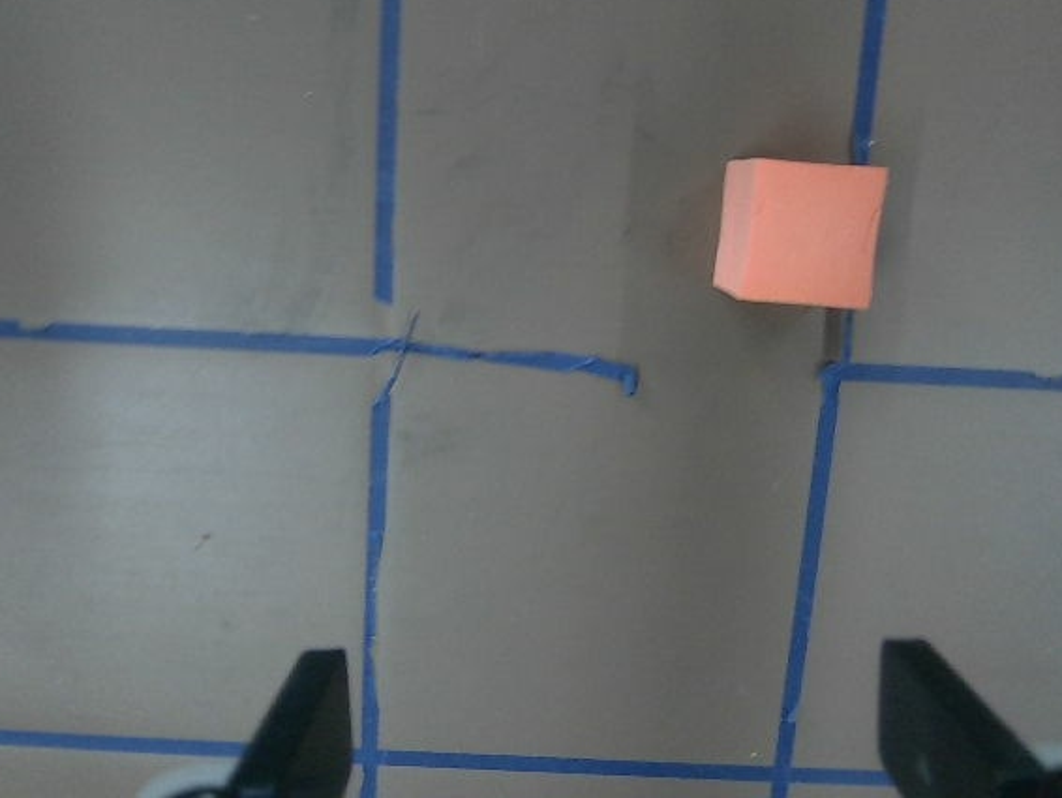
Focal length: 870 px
Operator: Any idea how wide the orange block is? A rough figure will do. Tell me briefly.
Robot: About 7 centimetres across.
Operator: How far does the camera sit from the orange block? A rough figure will do. Tell me briefly.
Robot: Somewhere near 38 centimetres.
